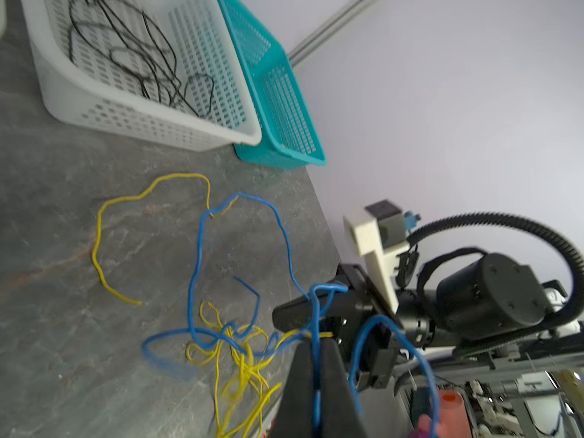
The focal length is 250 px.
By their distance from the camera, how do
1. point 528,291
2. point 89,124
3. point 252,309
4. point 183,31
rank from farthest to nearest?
point 183,31
point 252,309
point 89,124
point 528,291

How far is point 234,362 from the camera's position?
353mm

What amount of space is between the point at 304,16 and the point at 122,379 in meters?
0.85

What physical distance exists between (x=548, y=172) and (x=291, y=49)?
2.614 ft

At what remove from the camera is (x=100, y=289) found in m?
0.27

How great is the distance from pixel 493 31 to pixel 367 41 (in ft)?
1.06

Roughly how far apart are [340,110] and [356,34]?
0.21m

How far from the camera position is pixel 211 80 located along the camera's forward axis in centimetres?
44.2

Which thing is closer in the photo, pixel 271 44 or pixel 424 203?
pixel 271 44

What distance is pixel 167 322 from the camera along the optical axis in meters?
0.30

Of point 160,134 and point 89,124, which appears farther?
point 160,134

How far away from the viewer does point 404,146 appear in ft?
2.37

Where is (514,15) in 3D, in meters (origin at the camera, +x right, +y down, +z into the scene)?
(0.551, -0.472, 0.574)

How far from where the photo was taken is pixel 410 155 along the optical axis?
0.72 m

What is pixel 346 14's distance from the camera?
0.74 meters

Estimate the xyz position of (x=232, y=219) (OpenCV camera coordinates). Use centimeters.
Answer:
(-10.1, 0.0, 44.6)

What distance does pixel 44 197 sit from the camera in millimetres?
256

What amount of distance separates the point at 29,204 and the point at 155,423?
22.3 cm

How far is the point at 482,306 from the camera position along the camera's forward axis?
7.68 inches

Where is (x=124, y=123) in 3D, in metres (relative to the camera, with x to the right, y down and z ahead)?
(-0.189, -0.102, 0.301)

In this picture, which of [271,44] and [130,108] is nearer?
[130,108]

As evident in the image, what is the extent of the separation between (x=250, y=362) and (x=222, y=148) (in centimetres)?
34.9

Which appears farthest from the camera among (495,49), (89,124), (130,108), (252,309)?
(495,49)
